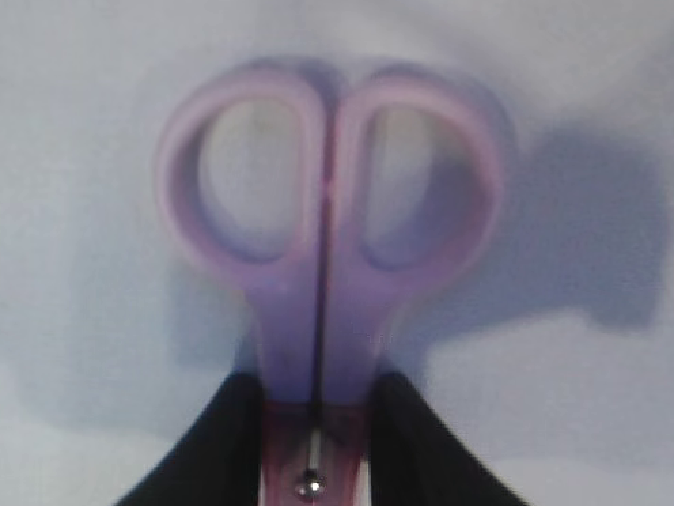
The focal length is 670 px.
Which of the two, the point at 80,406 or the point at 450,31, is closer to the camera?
the point at 450,31

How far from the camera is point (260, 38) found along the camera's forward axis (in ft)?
0.30

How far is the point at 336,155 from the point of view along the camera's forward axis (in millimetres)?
97

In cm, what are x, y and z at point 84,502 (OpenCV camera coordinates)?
(-4.6, 4.6, 12.2)

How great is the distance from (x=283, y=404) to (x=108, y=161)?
0.05 m

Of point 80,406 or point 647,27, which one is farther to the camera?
point 80,406

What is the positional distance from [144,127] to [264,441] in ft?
0.18

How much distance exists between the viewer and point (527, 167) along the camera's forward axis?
99 millimetres

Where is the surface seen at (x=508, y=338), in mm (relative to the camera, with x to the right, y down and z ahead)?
(28, 14, 109)

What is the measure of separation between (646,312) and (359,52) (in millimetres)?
60

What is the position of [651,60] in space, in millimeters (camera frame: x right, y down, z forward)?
(43, -26, 93)

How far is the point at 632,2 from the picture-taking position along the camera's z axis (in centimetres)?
9.0

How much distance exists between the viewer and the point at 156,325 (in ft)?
0.35

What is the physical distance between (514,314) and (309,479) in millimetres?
46

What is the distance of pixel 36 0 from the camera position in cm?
8.9

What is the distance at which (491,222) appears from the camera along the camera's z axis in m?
0.10

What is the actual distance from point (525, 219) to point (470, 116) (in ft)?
0.06

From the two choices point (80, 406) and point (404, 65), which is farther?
point (80, 406)

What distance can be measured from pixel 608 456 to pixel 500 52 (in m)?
0.07

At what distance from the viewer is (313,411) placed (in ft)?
0.37

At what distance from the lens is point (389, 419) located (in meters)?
0.10
